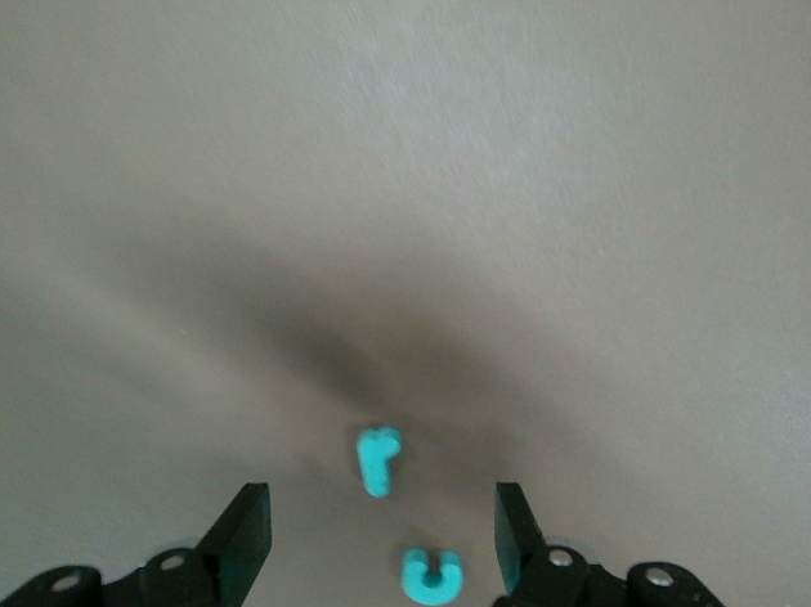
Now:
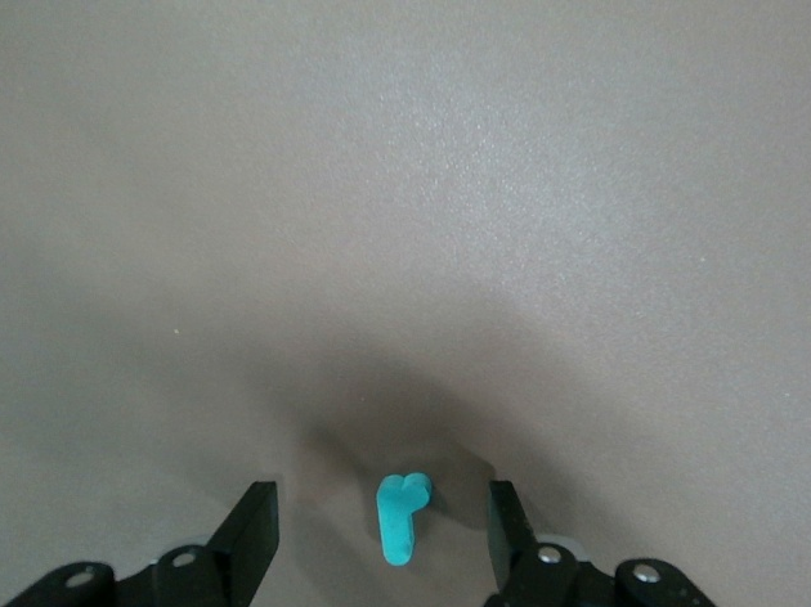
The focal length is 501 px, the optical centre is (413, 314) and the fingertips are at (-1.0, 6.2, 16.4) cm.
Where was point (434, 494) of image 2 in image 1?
[403, 443]
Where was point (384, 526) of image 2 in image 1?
[364, 468]
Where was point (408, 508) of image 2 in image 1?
[383, 454]
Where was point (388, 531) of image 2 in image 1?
[367, 472]
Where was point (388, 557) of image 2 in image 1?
[370, 491]
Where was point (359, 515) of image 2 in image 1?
[341, 458]
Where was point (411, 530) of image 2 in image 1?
[387, 470]
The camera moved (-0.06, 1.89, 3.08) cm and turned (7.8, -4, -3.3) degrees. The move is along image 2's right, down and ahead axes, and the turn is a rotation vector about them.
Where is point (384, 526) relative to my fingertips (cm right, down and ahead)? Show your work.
Match in image 1: (364, 468)
Lens distortion: small
Without the rotation = (364, 468) rotated by (-7.8, 4, 3.3) degrees = (386, 543)
Disparity in y = 543 - 526 = 17 px
Pixels from centre = 543 - 314 = 229 px
Depth = (focal length * move down - pixels from centre * move ahead) / disparity = (501 * 1.89 - 229 * 3.08) / 17 = (946.89 - 705.32) / 17 = 241.57 / 17 = 14.2 cm
Right of the camera = (x - centre x) * depth / focal length = (384 - 413) * 14.2 / 501 = -0.8 cm
Down from the camera = (y - centre y) * depth / focal length = (526 - 314) * 14.2 / 501 = 6.0 cm
Offset = (right, down, depth) - fingertips = (-0.8, 6.0, 14.2) - (-1.0, 6.2, 16.4) = (0.2, -0.2, -2.2) cm
Between the fingers? yes
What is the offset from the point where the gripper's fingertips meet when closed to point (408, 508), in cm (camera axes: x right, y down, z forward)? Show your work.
Match in image 1: (383, 454)
Lens distortion: small
Without the rotation = (383, 454) rotated by (-7.8, 4, 3.3) degrees = (407, 529)
Disparity in y = 529 - 508 = 21 px
Pixels from centre = 529 - 314 = 215 px
Depth = (focal length * move down - pixels from centre * move ahead) / disparity = (501 * 1.89 - 215 * 3.08) / 21 = (946.89 - 662.2) / 21 = 284.69 / 21 = 13.6 cm
Right of the camera = (x - centre x) * depth / focal length = (408 - 413) * 13.6 / 501 = -0.1 cm
Down from the camera = (y - centre y) * depth / focal length = (508 - 314) * 13.6 / 501 = 5.3 cm
Offset = (right, down, depth) - fingertips = (-0.1, 5.3, 13.6) - (-1.0, 6.2, 16.4) = (0.9, -0.9, -2.8) cm
Between the fingers? maybe
